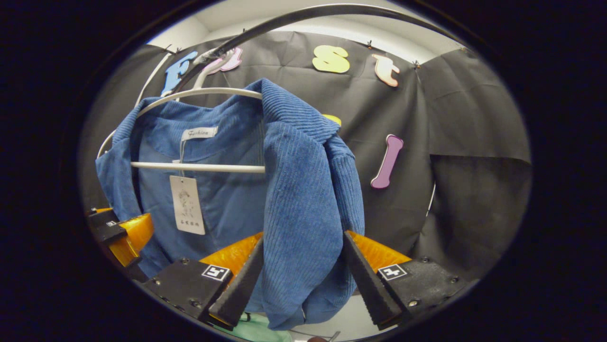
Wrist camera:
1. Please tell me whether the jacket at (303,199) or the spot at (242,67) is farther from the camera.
The spot at (242,67) lies farther out.
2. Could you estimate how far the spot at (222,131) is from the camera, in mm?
The depth is 142 mm.
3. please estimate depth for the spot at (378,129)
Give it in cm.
59.9 cm from the camera.
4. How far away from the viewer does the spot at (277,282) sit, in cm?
It's about 9.3 cm away.
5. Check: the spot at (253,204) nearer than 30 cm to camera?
Yep.
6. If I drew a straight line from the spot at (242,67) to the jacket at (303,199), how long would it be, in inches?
roughly 29.3 in
